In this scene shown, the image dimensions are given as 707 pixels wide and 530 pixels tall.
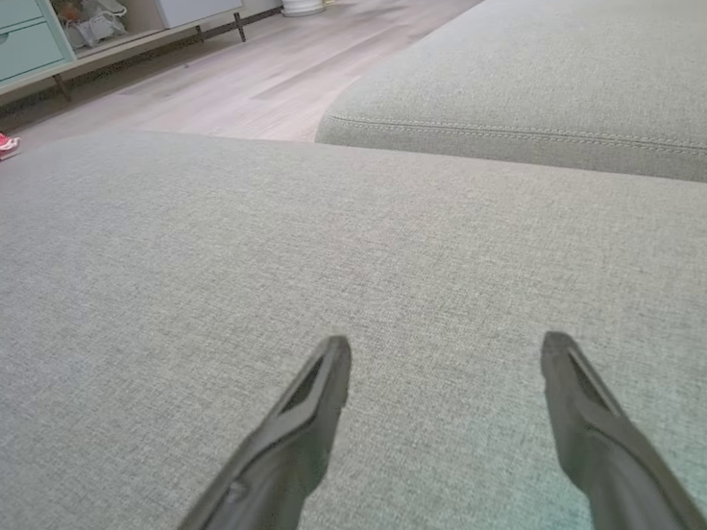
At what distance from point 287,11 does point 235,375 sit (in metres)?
3.633

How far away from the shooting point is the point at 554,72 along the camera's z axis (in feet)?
1.577

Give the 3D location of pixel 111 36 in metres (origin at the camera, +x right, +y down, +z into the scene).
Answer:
(-1.103, -1.052, 2.493)

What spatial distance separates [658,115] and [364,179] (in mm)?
288

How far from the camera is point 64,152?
18.92 inches

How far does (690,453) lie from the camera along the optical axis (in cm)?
11.2

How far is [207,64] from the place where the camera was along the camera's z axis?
2.516 meters

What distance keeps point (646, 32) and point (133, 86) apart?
7.529 feet

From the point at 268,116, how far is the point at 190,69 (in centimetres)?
97.4

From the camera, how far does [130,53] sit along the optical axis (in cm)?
265.2

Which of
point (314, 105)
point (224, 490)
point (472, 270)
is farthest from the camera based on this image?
point (314, 105)

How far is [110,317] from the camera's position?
0.735 ft

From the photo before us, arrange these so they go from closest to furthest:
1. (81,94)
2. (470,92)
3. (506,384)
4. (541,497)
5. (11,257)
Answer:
(541,497), (506,384), (11,257), (470,92), (81,94)

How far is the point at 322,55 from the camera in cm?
234.5

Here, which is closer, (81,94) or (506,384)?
(506,384)

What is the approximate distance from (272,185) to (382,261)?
0.129m

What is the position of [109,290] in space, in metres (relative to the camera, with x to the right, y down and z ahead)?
(-0.113, 0.013, 0.243)

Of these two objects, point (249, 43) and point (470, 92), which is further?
point (249, 43)

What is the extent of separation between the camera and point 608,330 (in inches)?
6.08

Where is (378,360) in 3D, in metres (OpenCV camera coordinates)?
(0.009, 0.034, 0.166)

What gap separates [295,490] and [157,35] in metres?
2.753

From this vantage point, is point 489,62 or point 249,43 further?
point 249,43

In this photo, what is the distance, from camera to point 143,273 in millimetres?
251
